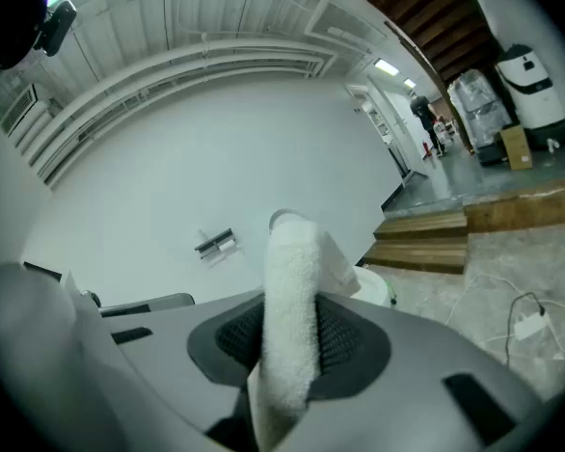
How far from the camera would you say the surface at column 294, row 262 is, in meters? 0.095 meters
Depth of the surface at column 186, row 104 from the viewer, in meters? 1.042 meters
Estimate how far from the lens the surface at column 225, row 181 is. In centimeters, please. 111.7 centimeters
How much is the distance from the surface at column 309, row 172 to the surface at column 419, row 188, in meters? 1.673 meters
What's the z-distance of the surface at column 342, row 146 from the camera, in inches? 61.0 inches
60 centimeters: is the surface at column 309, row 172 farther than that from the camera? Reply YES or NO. YES
